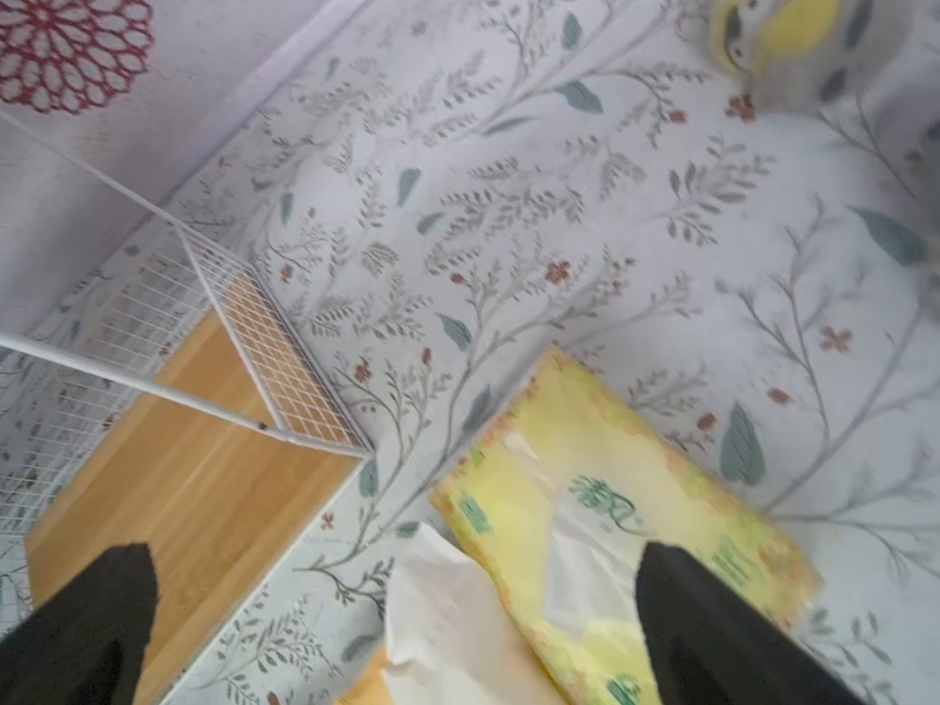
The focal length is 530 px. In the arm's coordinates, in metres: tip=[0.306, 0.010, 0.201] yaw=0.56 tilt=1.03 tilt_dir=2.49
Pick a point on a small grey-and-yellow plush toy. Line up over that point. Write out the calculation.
Small grey-and-yellow plush toy: at (812, 11)
Where the gripper would land: (571, 575)
Offset right in the image ≈ 0.131 m
Offset up in the image ≈ 0.206 m
Image right, in the arm's axes = (cos(yaw), sin(yaw)) = (cos(0.56), sin(0.56)) = (0.847, 0.531)
Image up, in the arm's axes = (-sin(yaw), cos(yaw)) = (-0.531, 0.847)
Move = offset right × image right + offset up × image up = 0.131 × (0.847, 0.531) + 0.206 × (-0.531, 0.847) = (0.002, 0.244) m
New position = tip + move = (0.306, 0.010) + (0.002, 0.244) = (0.308, 0.254) m
Distance to move = √(0.002² + 0.244²) = 0.244 m
Lined up before moving (within 0.02 m)? 0.244 ≥ 0.02, so no
